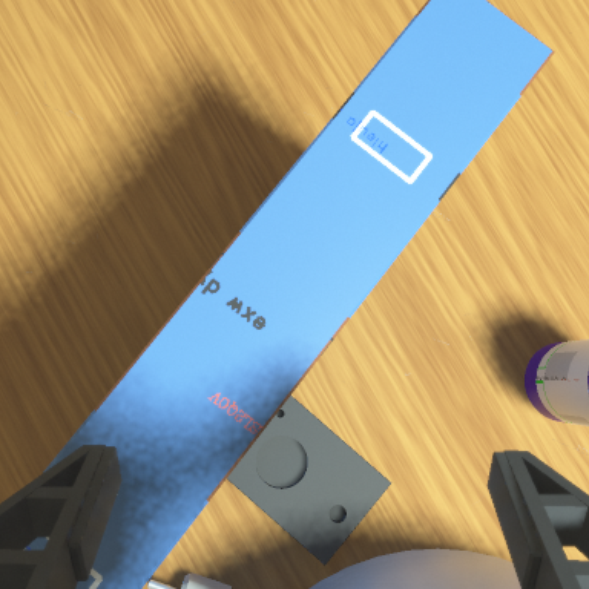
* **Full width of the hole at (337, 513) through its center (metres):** 0.009
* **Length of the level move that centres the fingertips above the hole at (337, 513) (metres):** 0.068
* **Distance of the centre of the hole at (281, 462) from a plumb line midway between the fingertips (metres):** 0.032
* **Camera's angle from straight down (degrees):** 8
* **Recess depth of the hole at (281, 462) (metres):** 0.005
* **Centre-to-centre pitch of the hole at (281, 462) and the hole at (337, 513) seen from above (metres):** 0.039
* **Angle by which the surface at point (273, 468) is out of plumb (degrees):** 90
